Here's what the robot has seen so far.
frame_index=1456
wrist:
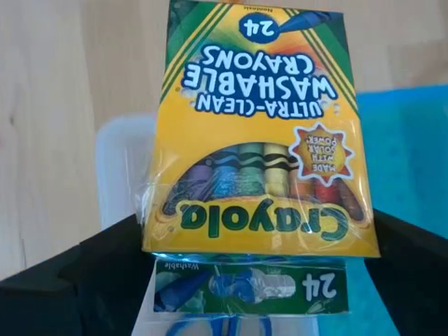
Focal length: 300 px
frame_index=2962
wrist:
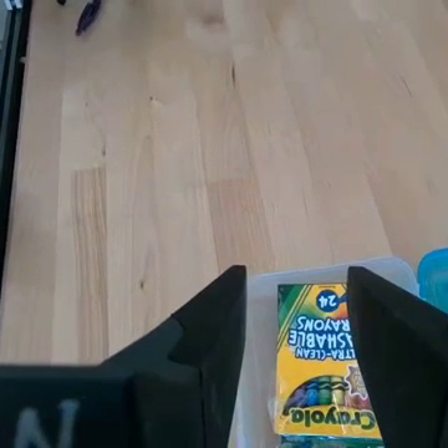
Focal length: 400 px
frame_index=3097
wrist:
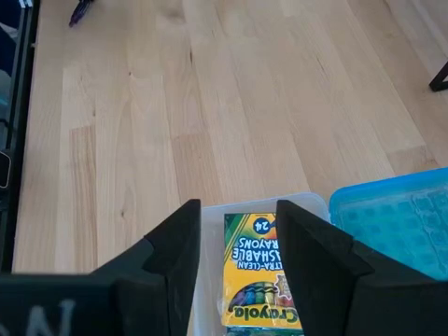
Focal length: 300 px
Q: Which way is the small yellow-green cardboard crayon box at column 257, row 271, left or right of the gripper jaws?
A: right
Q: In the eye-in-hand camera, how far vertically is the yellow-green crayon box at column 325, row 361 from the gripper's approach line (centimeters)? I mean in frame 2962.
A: down 11.8
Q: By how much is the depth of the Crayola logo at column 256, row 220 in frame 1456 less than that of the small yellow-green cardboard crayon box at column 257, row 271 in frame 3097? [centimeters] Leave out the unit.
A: 17.0
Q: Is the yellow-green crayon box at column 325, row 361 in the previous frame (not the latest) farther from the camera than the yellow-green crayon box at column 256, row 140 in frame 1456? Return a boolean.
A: True
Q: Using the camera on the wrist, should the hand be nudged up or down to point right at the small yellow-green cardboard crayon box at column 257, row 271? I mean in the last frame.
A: down
